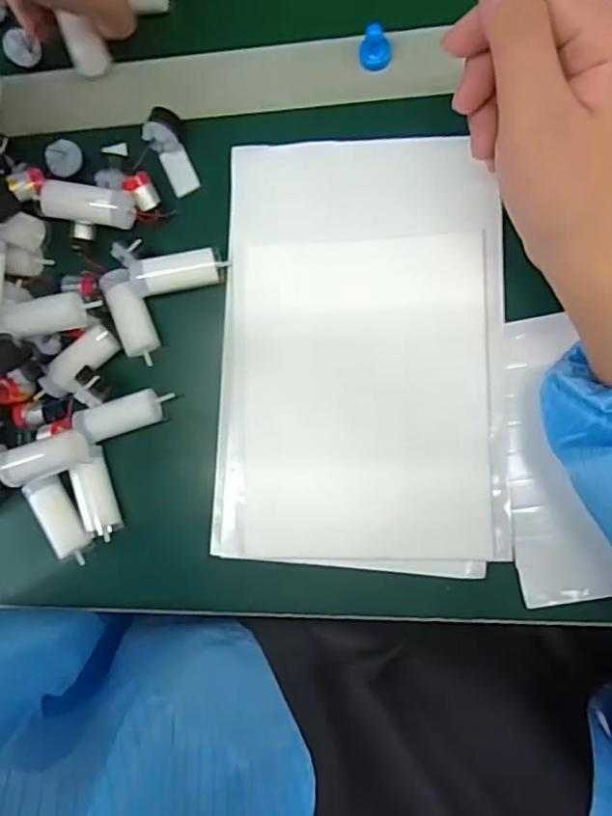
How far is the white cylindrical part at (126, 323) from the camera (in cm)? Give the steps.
Edge pixels: (112, 270), (151, 366)
Real size ≈ 6.0 cm
Size in pixels = √((151 - 112)² + (366 - 270)²) = 104 px
Focal length ≈ 600 px
Distance = focal length · real size / size in pixels = 600 · 6.0 / 104 = 34.6 cm
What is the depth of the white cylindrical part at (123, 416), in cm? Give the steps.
Edge pixels: (74, 429), (174, 395)
Real size ≈ 6.1 cm
Size in pixels = √((174 - 74)² + (429 - 395)²) = 106 px
Distance = focal length · real size / size in pixels = 600 · 6.1 / 106 = 34.5 cm
